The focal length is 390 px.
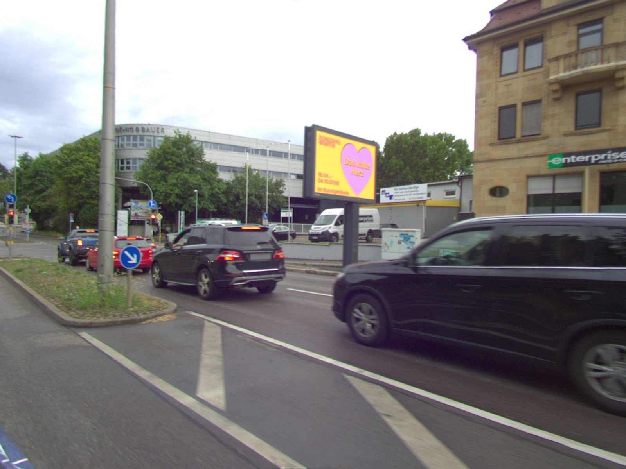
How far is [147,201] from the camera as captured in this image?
30127 mm

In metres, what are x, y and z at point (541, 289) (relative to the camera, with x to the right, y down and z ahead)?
(2.05, 0.48, 3.59)

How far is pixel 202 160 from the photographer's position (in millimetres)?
59491

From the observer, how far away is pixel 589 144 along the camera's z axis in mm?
18275

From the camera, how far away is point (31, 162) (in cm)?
7203

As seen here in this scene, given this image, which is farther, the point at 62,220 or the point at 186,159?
the point at 62,220

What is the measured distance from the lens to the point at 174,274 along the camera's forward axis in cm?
1022

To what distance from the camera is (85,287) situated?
8725 millimetres

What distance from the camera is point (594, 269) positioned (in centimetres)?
336

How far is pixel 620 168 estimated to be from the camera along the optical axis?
1781 centimetres

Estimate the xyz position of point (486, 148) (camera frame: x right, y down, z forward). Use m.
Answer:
(9.23, -4.47, 21.17)

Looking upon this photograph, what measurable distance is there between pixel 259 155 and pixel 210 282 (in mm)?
62276

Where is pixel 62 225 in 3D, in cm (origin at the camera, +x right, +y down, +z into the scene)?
(-4240, -150, 6418)

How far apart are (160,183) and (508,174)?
45.3 meters

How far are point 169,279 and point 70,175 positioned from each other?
54182 millimetres

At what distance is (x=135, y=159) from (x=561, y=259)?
6434 cm

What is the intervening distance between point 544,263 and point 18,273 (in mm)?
15849

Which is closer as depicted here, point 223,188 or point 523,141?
point 523,141

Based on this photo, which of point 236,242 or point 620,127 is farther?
point 620,127

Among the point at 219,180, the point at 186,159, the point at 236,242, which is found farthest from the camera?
the point at 219,180

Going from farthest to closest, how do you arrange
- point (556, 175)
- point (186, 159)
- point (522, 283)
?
point (186, 159) > point (556, 175) > point (522, 283)

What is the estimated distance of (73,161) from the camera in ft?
184

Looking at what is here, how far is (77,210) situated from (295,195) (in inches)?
1412
